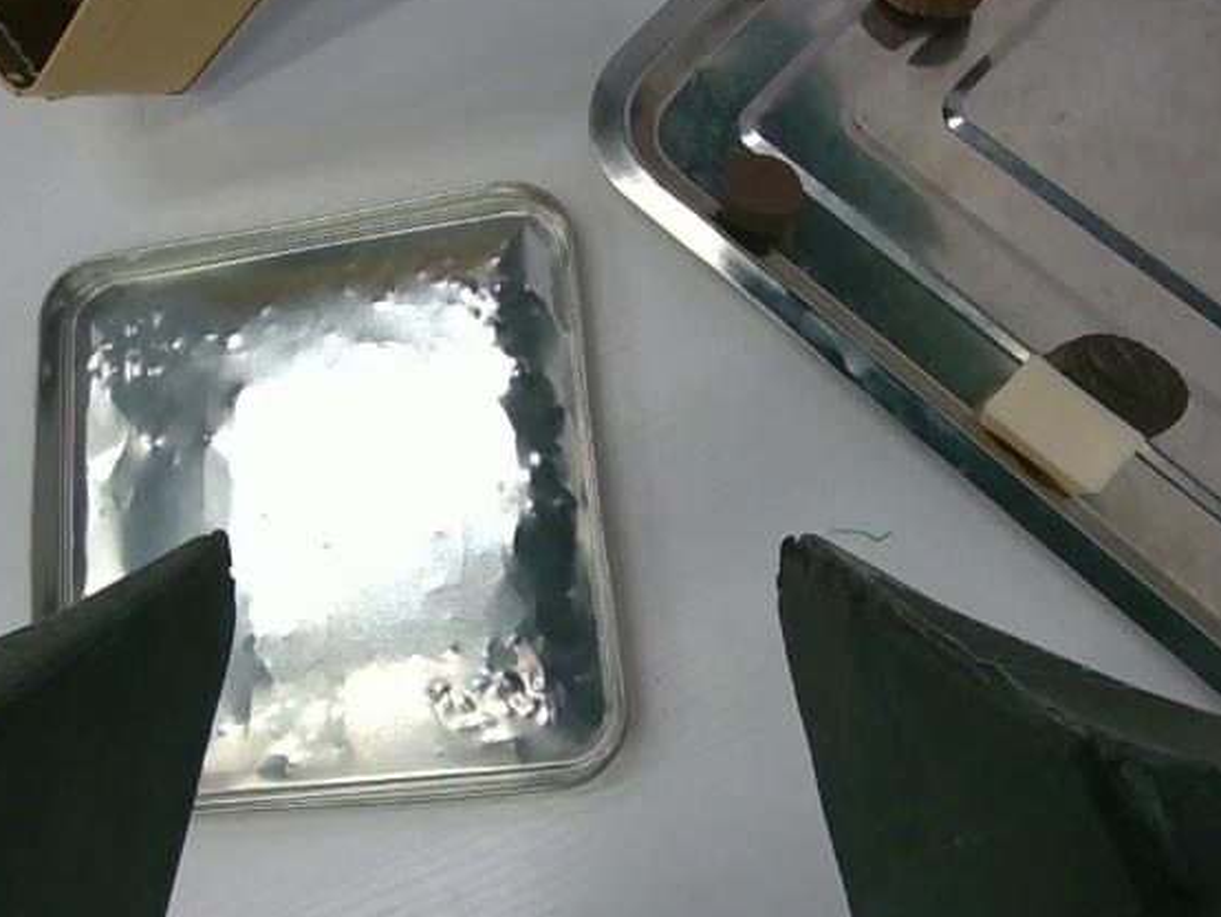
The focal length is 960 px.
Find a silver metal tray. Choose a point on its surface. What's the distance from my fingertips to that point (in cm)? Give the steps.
Where the fingertips would meet: at (503, 554), depth ≈ 15.0 cm
Silver metal tray: at (314, 393), depth ≈ 31.1 cm
Ahead = object depth − fingertip depth = 31.1 − 15.0 = 16.1 cm
Right of the fingertips ≈ -6.3 cm
Down from the fingertips ≈ -3.4 cm
Distance = √(ahead² + right² + down²) = √(16.1² + (-6.3)² + (-3.4)²) = 17.6 cm
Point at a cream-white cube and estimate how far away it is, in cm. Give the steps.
Location: (1041, 415)
Edges: (1005, 385), (1116, 472)
Size in the image = √((1116 − 1005)² + (472 − 385)²) = 141 px
Actual size ≈ 3.6 cm
Depth = focal length × actual size ÷ size in the image = 960 × 3.6 ÷ 141 = 24.5 cm
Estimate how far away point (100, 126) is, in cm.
35.0
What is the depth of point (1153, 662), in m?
0.254
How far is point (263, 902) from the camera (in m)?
0.282
